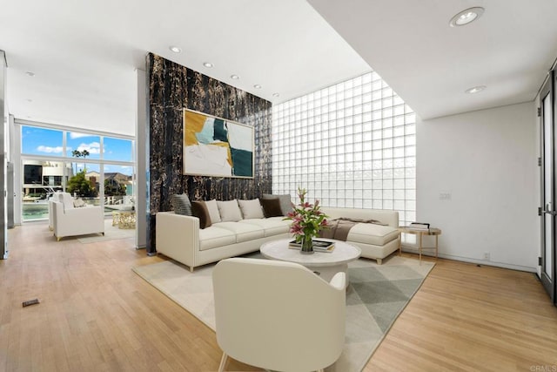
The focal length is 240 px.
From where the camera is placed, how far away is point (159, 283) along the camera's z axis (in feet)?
8.50

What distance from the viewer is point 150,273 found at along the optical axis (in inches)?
115

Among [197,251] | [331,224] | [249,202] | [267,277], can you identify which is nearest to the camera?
[267,277]

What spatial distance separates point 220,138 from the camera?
460 centimetres

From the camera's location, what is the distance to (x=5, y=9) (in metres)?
2.74

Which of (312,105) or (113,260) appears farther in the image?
(312,105)

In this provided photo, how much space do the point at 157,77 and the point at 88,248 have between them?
3156mm

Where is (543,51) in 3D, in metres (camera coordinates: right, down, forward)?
(2.18, -1.10, 1.95)

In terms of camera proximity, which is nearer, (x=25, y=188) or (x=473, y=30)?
(x=473, y=30)

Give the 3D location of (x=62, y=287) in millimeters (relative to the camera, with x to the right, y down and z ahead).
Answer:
(-2293, 1080, 2510)

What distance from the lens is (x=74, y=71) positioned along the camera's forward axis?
427 centimetres

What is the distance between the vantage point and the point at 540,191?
2.83 meters

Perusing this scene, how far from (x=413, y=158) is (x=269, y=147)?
309cm

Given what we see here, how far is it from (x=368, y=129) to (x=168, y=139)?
3.52m

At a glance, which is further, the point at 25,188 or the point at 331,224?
the point at 25,188

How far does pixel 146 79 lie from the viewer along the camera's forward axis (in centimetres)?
376

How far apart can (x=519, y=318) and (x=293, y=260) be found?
1.88 metres

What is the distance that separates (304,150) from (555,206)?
155 inches

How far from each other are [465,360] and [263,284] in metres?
1.42

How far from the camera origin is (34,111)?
20.4ft

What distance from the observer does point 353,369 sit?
1.36 meters

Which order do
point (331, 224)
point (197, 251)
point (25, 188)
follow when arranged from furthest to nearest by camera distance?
point (25, 188) > point (331, 224) > point (197, 251)

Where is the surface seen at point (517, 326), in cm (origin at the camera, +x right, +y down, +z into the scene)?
(184, 108, 182)
